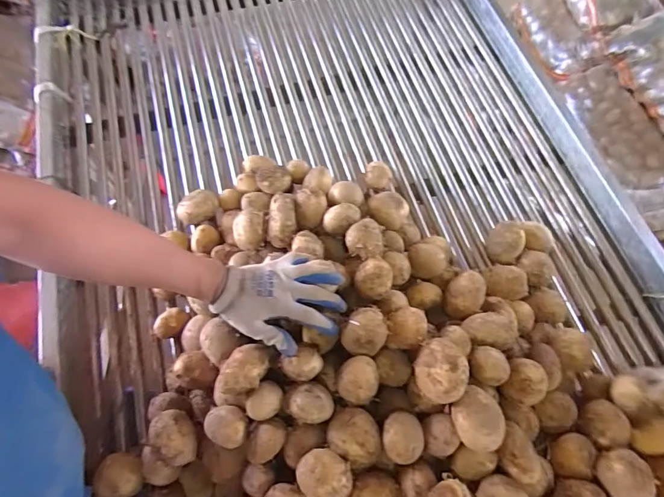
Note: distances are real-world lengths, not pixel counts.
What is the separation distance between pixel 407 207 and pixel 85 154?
677mm

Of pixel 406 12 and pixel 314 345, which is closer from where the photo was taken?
pixel 314 345

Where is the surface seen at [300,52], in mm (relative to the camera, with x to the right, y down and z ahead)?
(-74, -467, 932)

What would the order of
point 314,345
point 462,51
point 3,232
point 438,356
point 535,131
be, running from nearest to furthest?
point 3,232 → point 438,356 → point 314,345 → point 535,131 → point 462,51

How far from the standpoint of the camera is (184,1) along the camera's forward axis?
0.946m

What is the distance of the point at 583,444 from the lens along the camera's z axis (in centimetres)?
50.4

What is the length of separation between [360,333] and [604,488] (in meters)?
0.342

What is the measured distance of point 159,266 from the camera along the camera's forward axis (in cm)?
47.4

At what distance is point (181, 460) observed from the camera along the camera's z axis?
497mm

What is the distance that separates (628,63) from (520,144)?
0.988m

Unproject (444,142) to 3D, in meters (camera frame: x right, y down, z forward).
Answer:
(0.247, -0.231, 0.857)

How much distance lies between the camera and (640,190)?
140.8cm

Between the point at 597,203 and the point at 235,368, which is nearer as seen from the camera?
the point at 235,368

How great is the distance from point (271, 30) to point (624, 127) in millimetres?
1308

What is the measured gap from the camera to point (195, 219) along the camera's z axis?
26.79 inches

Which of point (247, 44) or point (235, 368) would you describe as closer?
point (235, 368)

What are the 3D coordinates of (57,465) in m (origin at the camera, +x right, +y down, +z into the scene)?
(-0.248, 0.196, 0.355)

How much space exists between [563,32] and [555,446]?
6.013 feet

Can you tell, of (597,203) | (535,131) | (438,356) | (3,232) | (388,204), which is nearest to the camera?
(3,232)

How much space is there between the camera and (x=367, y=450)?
472 millimetres

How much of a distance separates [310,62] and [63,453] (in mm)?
844

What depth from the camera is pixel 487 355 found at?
50.5 cm

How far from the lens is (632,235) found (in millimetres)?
699
